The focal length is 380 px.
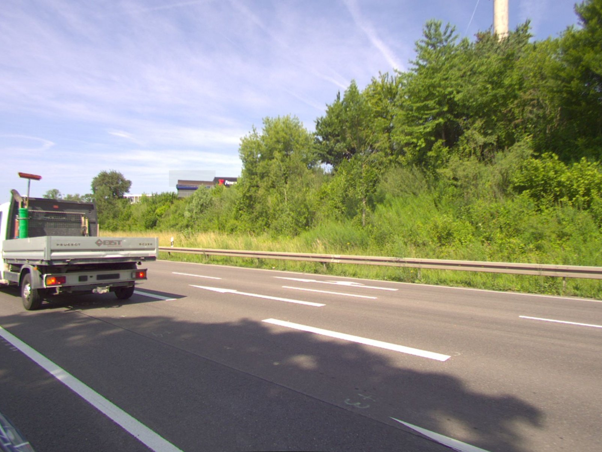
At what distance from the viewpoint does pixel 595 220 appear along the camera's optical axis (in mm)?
14898

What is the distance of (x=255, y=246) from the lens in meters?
24.0

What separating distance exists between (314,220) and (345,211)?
15.4 ft

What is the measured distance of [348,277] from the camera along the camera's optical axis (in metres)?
14.7

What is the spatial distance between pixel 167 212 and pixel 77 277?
54693 mm

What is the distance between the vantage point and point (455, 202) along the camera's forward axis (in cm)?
2225

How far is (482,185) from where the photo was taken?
63.4 feet

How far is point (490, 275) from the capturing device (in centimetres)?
1395

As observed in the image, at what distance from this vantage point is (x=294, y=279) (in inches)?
523

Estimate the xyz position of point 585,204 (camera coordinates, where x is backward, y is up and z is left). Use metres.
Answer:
(-16.86, 0.91, -12.42)

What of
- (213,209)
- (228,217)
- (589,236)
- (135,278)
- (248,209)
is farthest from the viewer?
(213,209)

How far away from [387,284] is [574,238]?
943 centimetres

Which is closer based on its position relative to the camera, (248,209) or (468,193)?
(468,193)

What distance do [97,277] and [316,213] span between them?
27.7 meters

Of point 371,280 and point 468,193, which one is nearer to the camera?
point 371,280

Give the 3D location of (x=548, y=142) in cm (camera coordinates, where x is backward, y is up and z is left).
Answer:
(-2310, 488, -1484)

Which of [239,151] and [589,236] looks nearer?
[589,236]

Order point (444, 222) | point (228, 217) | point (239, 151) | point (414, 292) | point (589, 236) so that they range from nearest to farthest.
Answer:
point (414, 292) → point (589, 236) → point (444, 222) → point (228, 217) → point (239, 151)

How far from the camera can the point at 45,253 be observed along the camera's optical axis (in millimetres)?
6226

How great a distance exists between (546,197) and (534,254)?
196 inches

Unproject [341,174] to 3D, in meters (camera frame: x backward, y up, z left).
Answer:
(-30.31, 4.04, -3.23)

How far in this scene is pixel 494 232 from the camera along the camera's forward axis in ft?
53.5

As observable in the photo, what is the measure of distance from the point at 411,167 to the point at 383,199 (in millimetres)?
5659
